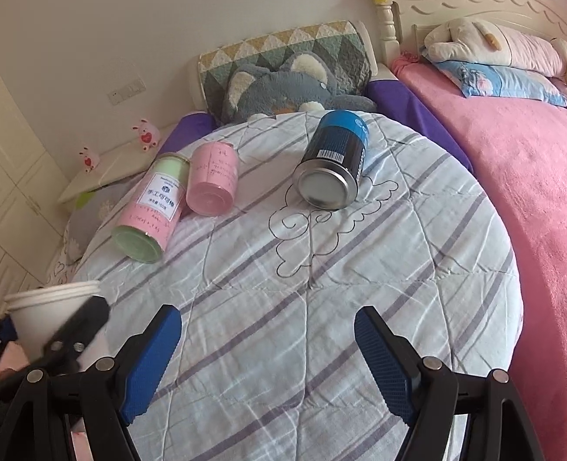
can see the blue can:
yes
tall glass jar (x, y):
not in frame
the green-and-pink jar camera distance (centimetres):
26
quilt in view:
yes
